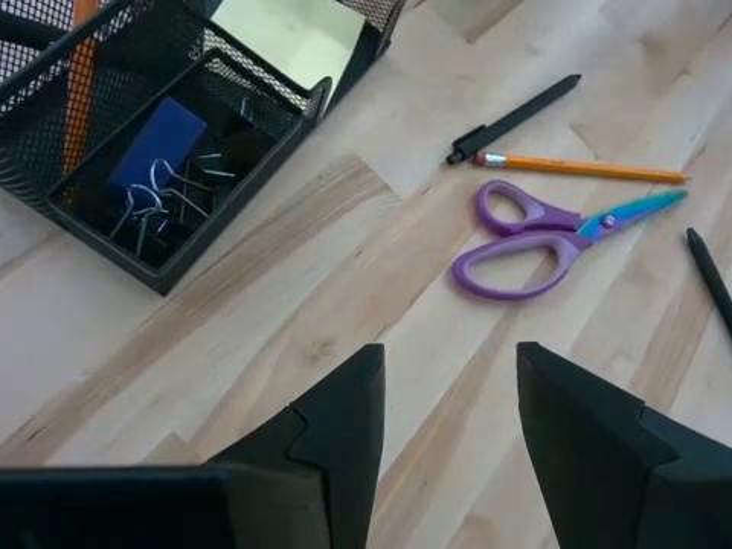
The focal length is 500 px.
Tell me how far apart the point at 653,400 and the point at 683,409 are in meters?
0.025

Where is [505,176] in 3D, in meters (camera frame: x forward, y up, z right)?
(0.312, 0.063, 0.090)

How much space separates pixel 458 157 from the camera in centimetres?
30.0

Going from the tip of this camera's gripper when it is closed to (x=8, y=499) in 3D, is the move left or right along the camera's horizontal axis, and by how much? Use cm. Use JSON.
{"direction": "left", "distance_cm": 4.5}

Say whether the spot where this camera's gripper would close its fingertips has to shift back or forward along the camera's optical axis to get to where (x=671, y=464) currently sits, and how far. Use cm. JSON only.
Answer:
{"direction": "back", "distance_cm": 5.3}

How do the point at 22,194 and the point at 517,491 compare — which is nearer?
the point at 22,194

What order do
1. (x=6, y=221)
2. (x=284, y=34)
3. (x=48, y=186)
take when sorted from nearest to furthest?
(x=48, y=186), (x=6, y=221), (x=284, y=34)

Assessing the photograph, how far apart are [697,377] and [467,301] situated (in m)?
0.173

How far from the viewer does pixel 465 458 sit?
251mm

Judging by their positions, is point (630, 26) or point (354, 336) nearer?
point (354, 336)

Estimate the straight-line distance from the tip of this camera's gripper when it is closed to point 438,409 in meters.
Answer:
0.157

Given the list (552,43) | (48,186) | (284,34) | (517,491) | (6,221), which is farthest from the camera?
(552,43)

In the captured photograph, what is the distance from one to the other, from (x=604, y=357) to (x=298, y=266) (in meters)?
0.193

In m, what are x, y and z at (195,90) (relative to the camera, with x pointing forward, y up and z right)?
(0.234, 0.085, -0.078)

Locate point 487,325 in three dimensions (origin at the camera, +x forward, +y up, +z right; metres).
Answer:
(0.277, -0.029, 0.070)

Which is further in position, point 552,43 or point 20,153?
point 552,43

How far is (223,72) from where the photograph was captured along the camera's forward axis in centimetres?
24.0

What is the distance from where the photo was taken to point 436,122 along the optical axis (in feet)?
1.015

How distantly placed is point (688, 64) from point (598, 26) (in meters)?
0.096

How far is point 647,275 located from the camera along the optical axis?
32.1 centimetres

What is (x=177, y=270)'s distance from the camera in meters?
0.218

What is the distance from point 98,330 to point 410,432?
0.499ft

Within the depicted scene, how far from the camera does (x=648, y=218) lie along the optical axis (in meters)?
0.336

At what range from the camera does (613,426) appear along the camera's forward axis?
6.5 centimetres

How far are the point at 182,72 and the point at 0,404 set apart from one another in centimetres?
16.0

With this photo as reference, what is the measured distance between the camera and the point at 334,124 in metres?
0.289

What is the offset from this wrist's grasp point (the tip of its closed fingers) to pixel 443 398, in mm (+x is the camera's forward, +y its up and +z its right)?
(150, -46, 22)
